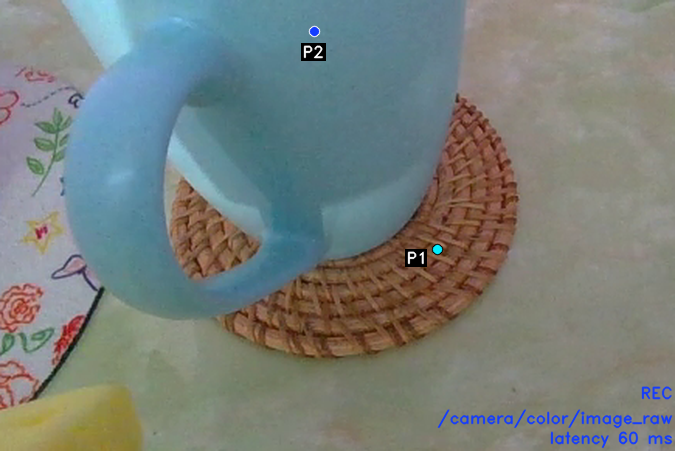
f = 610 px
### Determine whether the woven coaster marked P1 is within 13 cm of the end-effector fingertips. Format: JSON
{"estimate": true}

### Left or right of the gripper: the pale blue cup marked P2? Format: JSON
{"estimate": "left"}

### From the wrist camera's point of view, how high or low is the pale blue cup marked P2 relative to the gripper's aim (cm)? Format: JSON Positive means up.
{"up_cm": 5.2}

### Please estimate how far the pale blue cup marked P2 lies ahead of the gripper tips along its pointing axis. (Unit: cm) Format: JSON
{"estimate_cm": 2.6}

